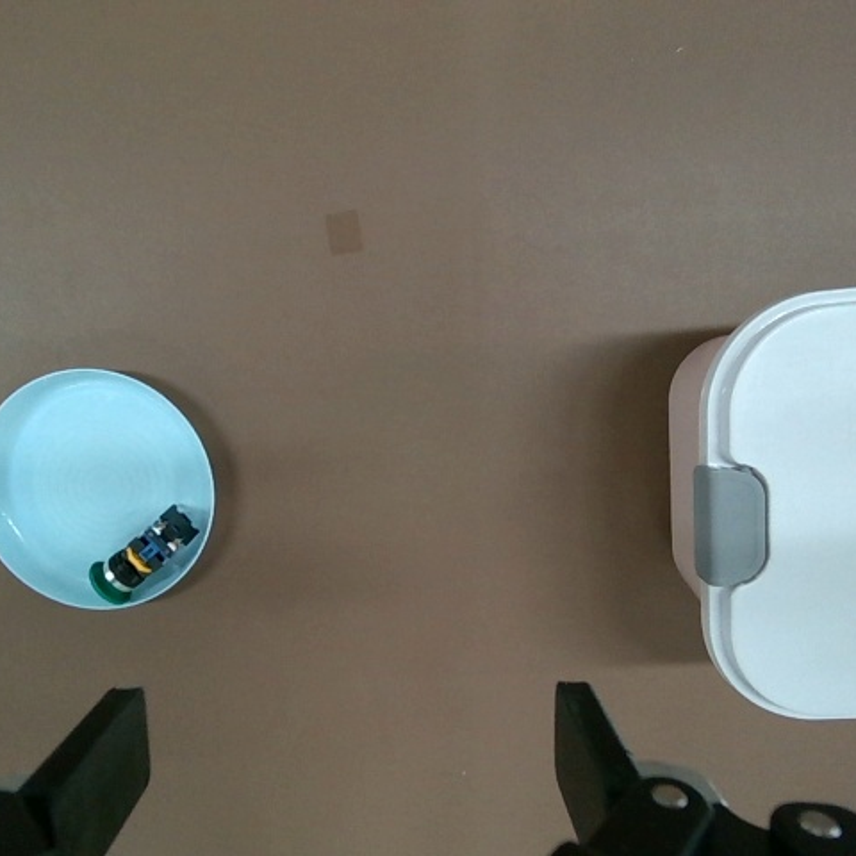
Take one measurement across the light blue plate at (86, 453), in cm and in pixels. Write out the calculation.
Real span ≈ 18.4 cm
Opposite edges: (93, 370), (93, 609)
Span in pixels = 609 - 370 = 239 px
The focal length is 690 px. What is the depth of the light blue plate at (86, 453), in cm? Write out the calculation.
Depth = focal length · real span / span in pixels = 690 · 18.4 / 239 = 53.1 cm
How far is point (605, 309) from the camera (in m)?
0.50
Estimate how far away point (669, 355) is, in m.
0.50
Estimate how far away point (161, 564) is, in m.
0.51
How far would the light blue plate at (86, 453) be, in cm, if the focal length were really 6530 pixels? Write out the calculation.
Depth = focal length · real span / span in pixels = 6530 · 18.4 / 239 = 502.7 cm
